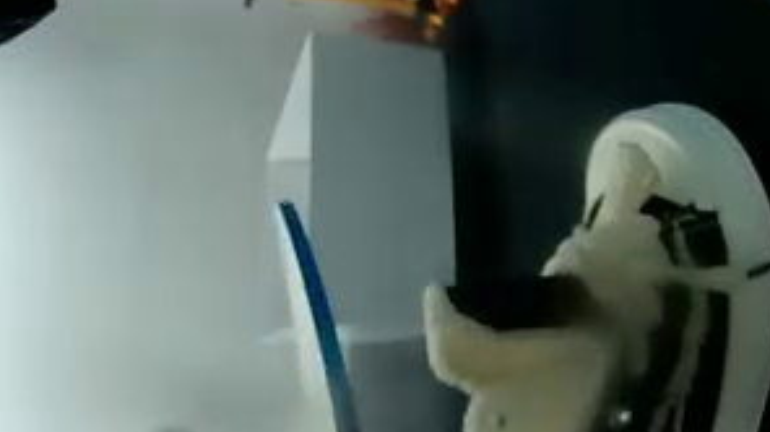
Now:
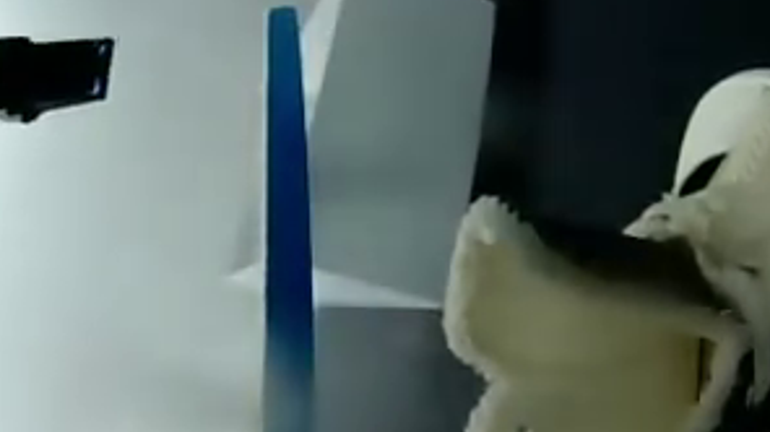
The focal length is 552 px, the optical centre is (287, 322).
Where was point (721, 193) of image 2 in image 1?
[592, 234]
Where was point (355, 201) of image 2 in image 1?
[360, 262]
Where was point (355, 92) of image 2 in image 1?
[339, 170]
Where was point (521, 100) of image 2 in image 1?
[478, 142]
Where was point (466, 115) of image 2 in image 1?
[437, 163]
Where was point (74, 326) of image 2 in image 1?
[130, 411]
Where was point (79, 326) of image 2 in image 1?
[135, 410]
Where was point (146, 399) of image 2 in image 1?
out of view
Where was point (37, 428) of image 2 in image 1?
out of view
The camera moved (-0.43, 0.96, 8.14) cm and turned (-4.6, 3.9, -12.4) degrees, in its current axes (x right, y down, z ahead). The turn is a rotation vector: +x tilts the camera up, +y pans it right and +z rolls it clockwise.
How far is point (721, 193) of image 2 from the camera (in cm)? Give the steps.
Same point in image 1: (592, 234)
Lens distortion: too large to triangulate
Estimated depth: about 10.7 cm
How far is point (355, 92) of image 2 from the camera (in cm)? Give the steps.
Same point in image 1: (339, 170)
Lens distortion: too large to triangulate
Estimated depth: about 38.9 cm
